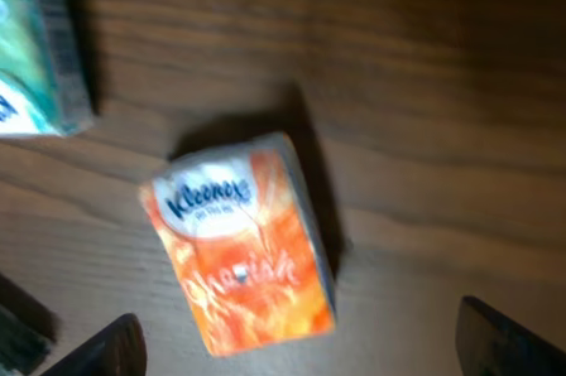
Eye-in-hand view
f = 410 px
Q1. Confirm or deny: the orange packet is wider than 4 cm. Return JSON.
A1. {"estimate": true}

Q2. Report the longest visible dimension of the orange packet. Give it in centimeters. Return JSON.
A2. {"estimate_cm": 7.5}

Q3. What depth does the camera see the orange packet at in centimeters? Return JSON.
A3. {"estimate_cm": 13.7}

